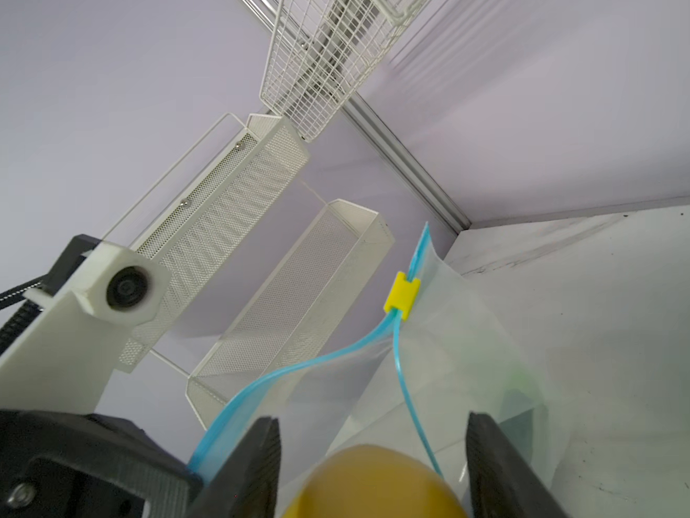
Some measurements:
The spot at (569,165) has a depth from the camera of 43 centimeters.
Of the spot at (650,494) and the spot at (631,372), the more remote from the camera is the spot at (631,372).
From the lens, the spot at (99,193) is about 51 centimeters away.
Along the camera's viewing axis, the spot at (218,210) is 43 centimeters out.
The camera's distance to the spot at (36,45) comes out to 49 centimeters.
